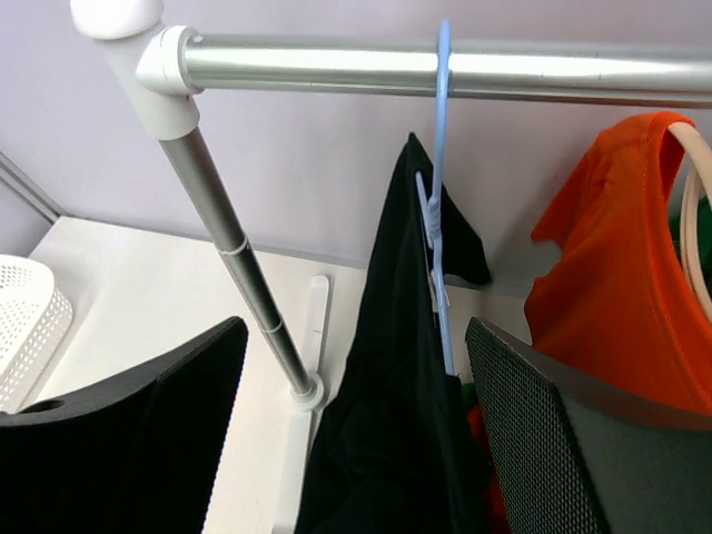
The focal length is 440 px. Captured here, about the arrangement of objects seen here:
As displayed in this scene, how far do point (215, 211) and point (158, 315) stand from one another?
54.5 centimetres

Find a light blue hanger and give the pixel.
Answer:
(442, 134)

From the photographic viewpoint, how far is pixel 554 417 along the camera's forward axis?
0.083 meters

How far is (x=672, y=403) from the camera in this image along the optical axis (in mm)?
210

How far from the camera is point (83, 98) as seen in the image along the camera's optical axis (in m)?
0.566

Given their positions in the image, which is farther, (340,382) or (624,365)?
(340,382)

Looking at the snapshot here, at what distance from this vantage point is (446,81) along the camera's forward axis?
0.149 metres

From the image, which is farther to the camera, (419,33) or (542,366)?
(419,33)

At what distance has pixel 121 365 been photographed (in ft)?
2.217

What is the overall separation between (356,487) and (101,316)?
1.738ft

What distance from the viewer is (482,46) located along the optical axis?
14.7 centimetres

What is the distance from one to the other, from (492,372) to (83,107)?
66.5 cm

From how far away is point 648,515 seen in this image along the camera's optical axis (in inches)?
2.36

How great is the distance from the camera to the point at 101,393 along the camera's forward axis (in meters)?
0.083

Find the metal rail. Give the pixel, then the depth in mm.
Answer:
(473, 71), 148 mm

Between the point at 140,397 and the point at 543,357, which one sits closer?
the point at 140,397

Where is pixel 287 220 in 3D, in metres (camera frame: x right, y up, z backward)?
(-0.115, 0.076, -0.683)

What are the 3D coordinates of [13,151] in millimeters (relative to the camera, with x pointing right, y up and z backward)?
(-589, 200, -730)

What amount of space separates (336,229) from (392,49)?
1.706 feet
